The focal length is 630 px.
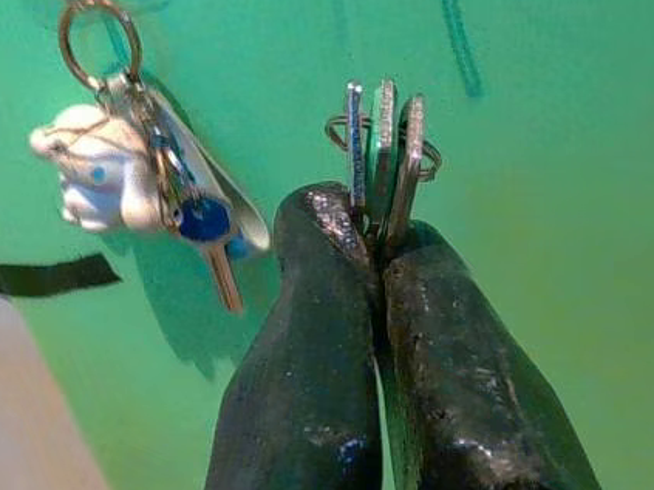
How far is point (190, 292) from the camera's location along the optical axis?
0.817 ft

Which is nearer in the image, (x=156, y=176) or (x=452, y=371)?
(x=452, y=371)

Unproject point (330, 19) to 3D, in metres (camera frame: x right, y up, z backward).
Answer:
(0.001, 0.067, -0.179)

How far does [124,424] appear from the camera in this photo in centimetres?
30.8

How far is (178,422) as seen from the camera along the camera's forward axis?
0.298m

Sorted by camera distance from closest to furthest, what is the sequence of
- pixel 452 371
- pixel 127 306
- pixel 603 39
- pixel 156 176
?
pixel 452 371 → pixel 603 39 → pixel 156 176 → pixel 127 306

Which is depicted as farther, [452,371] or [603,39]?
[603,39]

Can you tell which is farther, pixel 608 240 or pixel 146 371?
pixel 146 371

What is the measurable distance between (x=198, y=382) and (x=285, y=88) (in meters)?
0.147

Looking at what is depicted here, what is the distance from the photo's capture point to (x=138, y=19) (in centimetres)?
18.9

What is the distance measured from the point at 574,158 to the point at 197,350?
169 millimetres

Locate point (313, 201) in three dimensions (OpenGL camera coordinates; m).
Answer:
(-0.002, 0.007, -0.093)

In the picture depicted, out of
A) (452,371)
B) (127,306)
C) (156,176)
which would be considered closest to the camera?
(452,371)

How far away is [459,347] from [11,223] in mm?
234

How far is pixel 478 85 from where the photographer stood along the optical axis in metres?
0.181

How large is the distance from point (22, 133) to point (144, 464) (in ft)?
0.611

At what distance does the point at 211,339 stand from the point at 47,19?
138 millimetres

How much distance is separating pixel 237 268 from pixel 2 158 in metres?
0.099

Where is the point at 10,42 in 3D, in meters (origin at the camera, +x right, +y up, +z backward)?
(-0.108, 0.069, -0.202)

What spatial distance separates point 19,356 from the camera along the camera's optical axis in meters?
0.302

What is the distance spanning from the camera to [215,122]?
0.205 metres

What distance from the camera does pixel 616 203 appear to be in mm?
192

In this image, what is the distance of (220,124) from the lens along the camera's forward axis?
0.205 m
